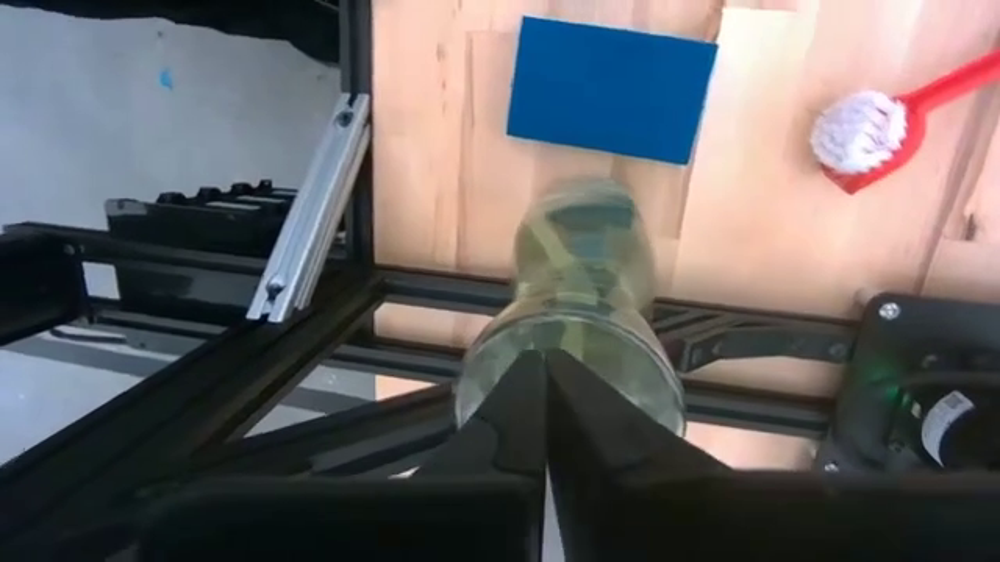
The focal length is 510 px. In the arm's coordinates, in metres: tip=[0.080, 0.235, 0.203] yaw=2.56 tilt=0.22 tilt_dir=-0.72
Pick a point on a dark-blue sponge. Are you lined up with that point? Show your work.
Dark-blue sponge: at (610, 92)
Going straight down, the gripper lands at: (592, 202)
Gap right in the picture ≈ 0.006 m
Gap up in the picture ≈ 0.062 m
Picture right, in the arm's axes = (cos(yaw), sin(yaw)) = (cos(2.56), sin(2.56)) = (-0.836, 0.549)
Picture up, in the arm's axes = (-sin(yaw), cos(yaw)) = (-0.549, -0.836)
Move = gap right × picture right + gap up × picture up = 0.006 × (-0.836, 0.549) + 0.062 × (-0.549, -0.836) = (-0.039, -0.049) m
New position = tip + move = (0.080, 0.235) + (-0.039, -0.049) = (0.041, 0.186) m
Distance to move = √((-0.039)² + (-0.049)²) = 0.063 m
Lined up (within 0.02 m)? 0.063 ≥ 0.02, so no
